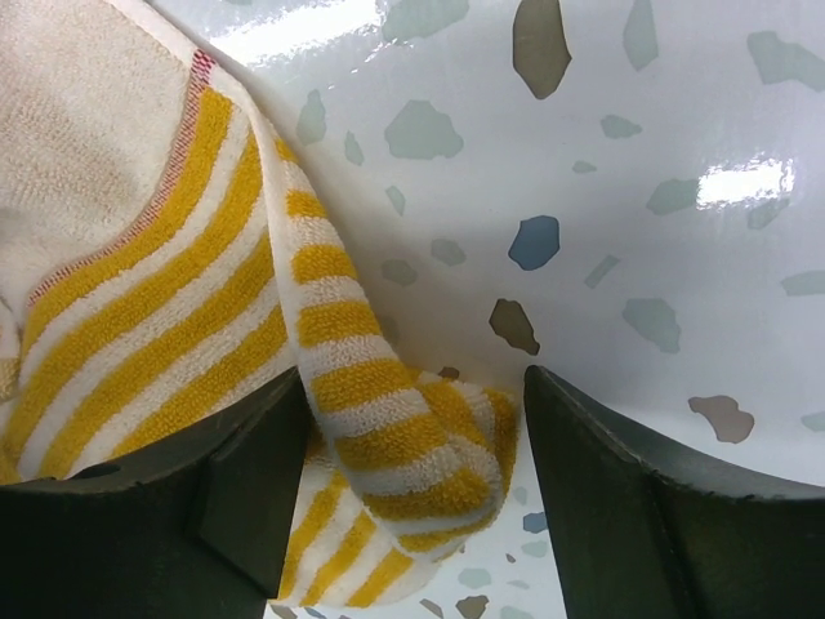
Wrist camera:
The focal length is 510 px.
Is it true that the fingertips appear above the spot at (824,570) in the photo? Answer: yes
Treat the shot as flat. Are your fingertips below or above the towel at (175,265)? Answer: below
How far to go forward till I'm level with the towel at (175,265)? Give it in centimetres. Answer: ~2.3 centimetres
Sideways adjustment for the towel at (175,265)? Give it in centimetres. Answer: 7.0 centimetres left
